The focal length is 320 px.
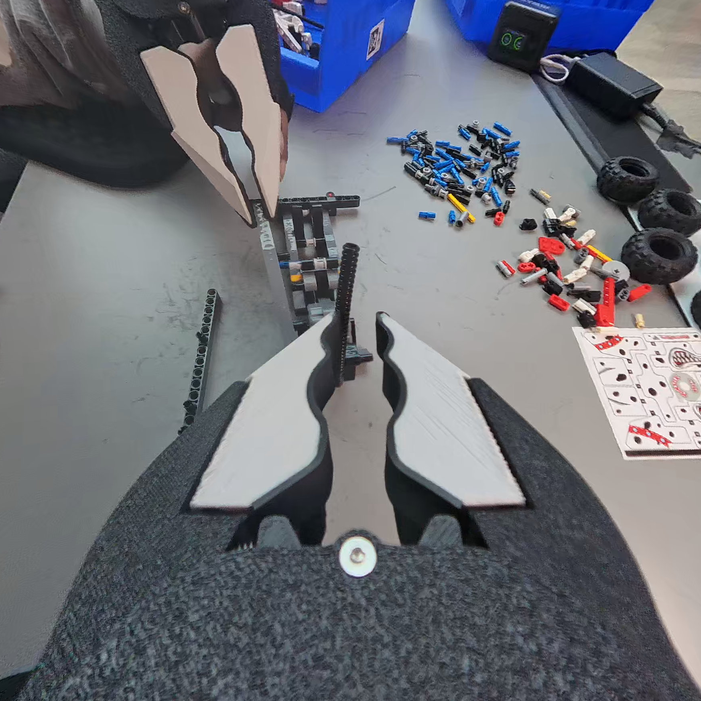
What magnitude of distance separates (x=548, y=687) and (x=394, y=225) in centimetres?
30.8

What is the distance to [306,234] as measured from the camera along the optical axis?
0.273 m

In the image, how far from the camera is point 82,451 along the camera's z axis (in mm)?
199

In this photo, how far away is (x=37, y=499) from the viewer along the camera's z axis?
187mm

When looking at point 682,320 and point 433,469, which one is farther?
point 682,320

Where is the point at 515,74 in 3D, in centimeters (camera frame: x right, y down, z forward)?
(23.8, -39.6, 45.0)

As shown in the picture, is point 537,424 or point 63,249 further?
point 63,249

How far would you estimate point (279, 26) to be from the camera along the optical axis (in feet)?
1.296

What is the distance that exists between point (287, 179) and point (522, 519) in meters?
0.338

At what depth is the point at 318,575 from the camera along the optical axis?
0.164 ft

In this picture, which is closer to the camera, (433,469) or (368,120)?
(433,469)

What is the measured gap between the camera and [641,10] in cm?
45.8

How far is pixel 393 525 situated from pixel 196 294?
21.4 cm

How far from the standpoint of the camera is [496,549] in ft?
0.183

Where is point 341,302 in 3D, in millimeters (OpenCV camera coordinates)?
(-4, -22, 146)

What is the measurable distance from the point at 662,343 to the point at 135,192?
1.559 ft

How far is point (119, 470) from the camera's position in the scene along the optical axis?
7.71 inches

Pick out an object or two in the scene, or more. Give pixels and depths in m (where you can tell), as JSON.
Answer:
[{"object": "sticker sheet", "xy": [668, 392], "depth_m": 0.245}, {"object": "hose", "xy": [347, 288], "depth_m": 0.143}, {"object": "chassis", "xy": [309, 255]}]
